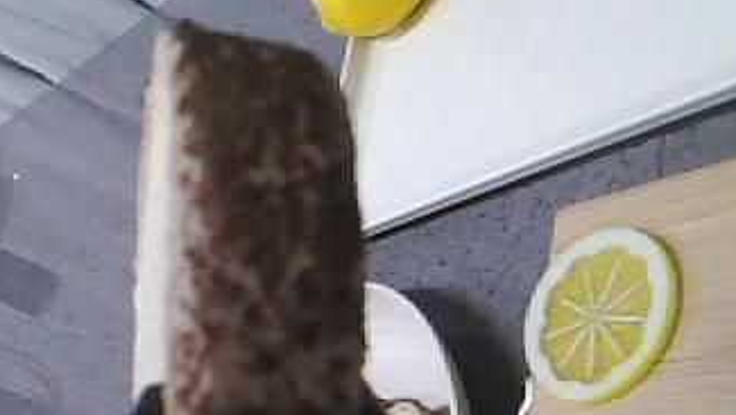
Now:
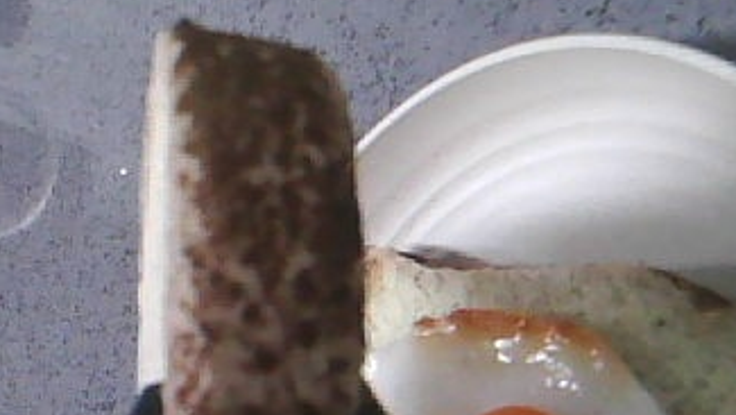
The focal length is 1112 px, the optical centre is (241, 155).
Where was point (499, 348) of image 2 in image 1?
out of view
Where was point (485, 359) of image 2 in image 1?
out of view
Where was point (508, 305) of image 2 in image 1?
out of view
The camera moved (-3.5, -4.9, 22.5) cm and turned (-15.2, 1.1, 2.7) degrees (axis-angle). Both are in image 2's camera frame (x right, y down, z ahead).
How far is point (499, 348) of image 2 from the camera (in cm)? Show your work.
In image 1: out of view, so can't triangulate
Estimated depth ≈ 21.7 cm
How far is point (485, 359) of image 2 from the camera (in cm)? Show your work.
In image 1: out of view, so can't triangulate
Estimated depth ≈ 21.8 cm
